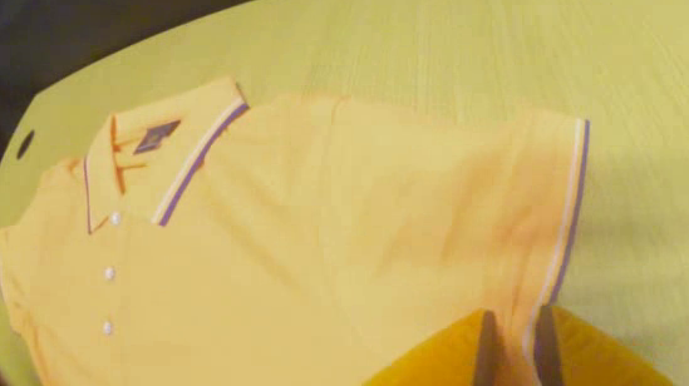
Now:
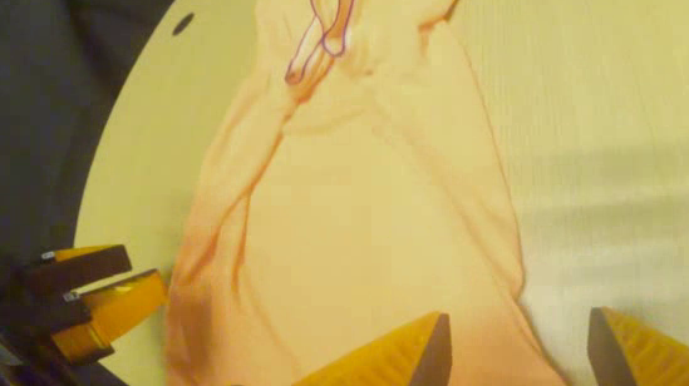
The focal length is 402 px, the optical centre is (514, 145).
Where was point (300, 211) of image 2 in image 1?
out of view
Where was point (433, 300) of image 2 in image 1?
out of view
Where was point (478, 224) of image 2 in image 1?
out of view
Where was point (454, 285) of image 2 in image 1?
out of view
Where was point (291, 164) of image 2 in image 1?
out of view
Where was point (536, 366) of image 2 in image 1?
out of view
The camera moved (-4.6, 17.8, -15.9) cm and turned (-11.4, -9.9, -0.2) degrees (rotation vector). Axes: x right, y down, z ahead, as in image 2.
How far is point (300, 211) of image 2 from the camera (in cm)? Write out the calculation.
Match in image 1: out of view, so can't triangulate
Estimated depth ≈ 25.7 cm
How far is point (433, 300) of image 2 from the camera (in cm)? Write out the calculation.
Match in image 1: out of view, so can't triangulate
Estimated depth ≈ 21.0 cm
